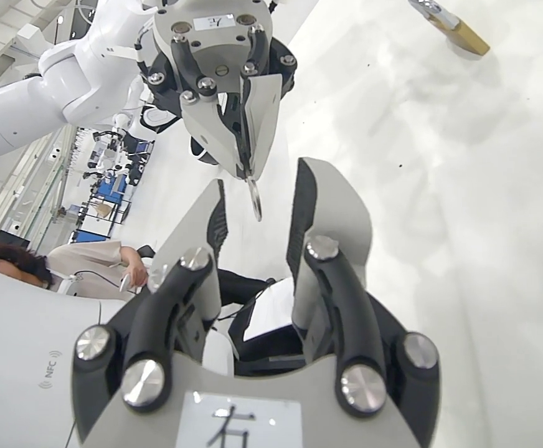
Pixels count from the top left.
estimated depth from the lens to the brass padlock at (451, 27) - 20 cm.
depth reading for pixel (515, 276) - 17 cm.
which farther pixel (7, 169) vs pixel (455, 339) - Pixel (7, 169).
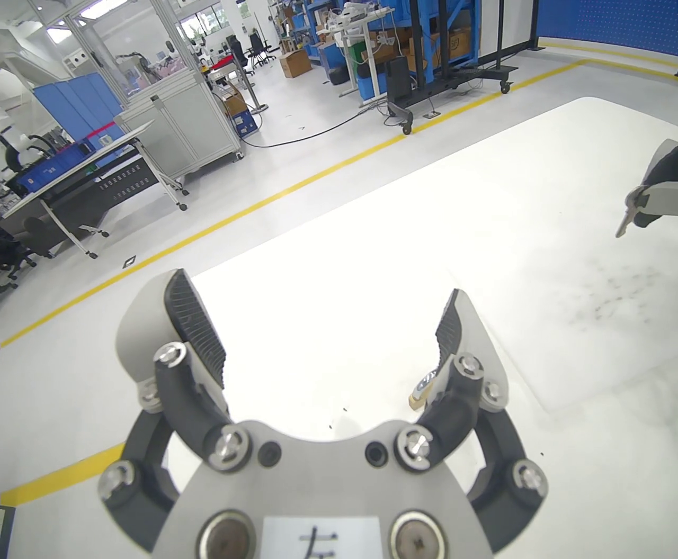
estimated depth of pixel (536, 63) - 231 cm.
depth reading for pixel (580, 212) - 34 cm.
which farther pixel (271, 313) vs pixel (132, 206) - Pixel (132, 206).
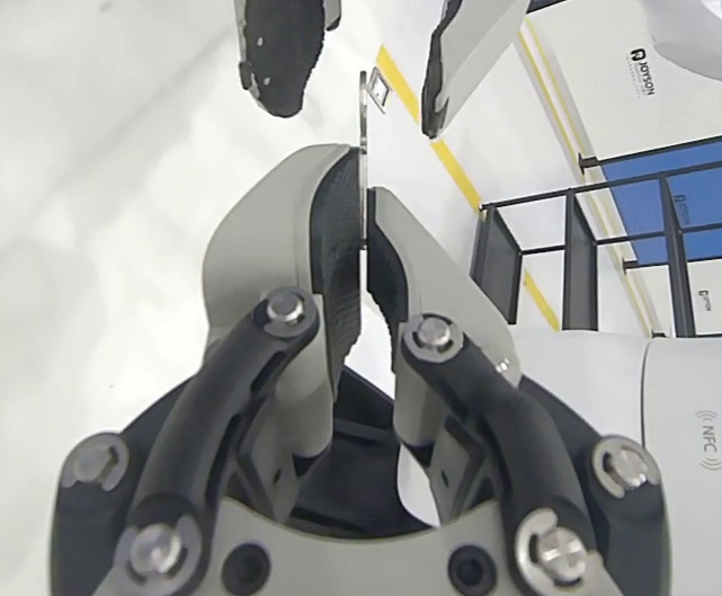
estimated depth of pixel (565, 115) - 416 cm.
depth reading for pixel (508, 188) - 303 cm.
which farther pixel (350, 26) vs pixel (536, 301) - Pixel (536, 301).
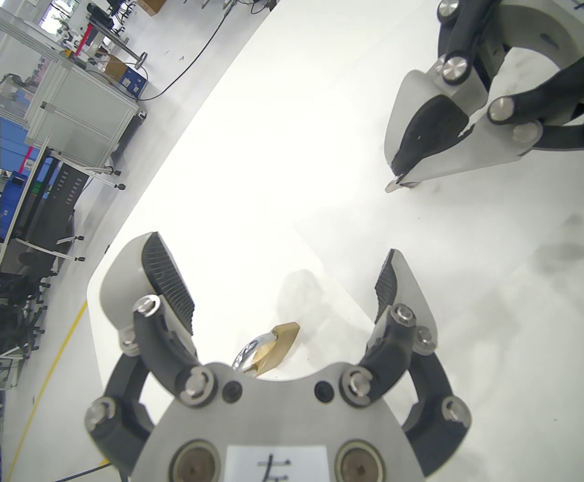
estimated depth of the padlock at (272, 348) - 17 cm.
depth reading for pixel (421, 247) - 16 cm.
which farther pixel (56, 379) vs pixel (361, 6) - Pixel (56, 379).
